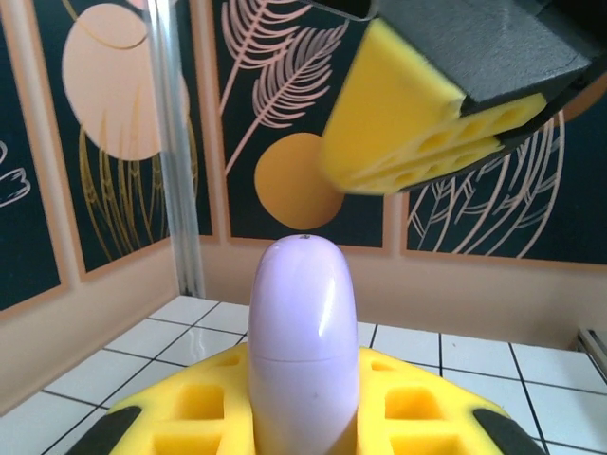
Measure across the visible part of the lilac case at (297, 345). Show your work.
True size: about 1.9 cm
Edge pixels: (248, 345), (358, 345)
Size in pixels = 358 - 248 = 110 px
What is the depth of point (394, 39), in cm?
9.5
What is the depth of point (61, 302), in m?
0.547
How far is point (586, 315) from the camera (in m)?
0.591
